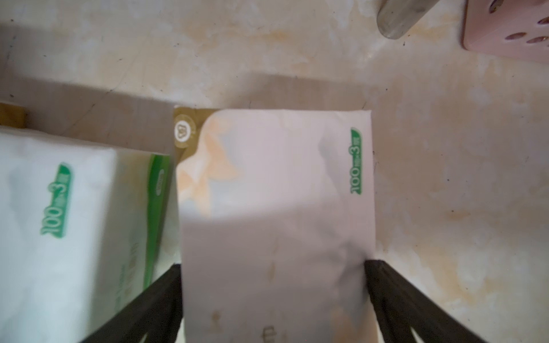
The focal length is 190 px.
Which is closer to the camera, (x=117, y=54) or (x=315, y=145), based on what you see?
(x=315, y=145)

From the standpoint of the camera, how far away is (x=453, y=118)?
144mm

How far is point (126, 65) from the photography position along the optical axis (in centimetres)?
13.0

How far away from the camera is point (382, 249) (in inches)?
5.61

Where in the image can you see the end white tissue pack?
[276, 192]

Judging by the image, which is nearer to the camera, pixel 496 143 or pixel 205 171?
pixel 205 171

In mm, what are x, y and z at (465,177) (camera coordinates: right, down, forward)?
(144, 6, 145)

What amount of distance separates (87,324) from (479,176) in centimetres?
25.0

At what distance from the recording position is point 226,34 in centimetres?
13.3

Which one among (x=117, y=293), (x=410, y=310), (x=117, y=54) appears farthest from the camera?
(x=117, y=54)

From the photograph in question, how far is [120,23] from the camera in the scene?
129mm

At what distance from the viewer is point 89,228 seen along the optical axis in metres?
0.080

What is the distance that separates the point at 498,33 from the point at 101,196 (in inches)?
9.58

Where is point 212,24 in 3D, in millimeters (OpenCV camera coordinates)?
(-44, -93, 132)

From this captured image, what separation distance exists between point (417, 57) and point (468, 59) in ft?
0.131

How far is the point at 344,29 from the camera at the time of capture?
0.453 ft

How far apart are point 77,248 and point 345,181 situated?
0.115m

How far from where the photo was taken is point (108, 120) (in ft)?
0.425
